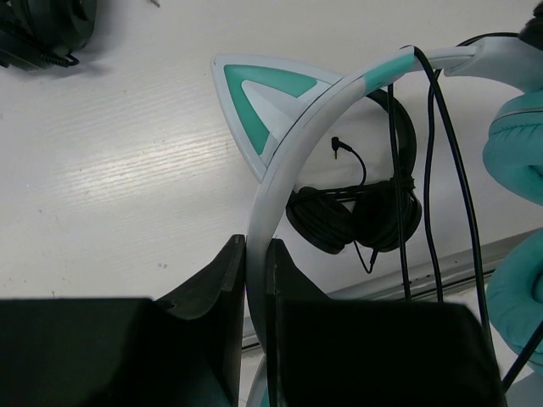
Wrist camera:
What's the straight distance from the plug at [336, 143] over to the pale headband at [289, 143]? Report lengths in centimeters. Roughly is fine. I'd say 22 centimeters.
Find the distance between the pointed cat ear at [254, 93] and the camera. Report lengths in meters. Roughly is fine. I'd estimate 0.13 meters.
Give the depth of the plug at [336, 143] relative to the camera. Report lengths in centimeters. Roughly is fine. It's about 33 centimeters away.
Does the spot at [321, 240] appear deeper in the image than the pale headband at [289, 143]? Yes
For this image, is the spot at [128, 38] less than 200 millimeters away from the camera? No
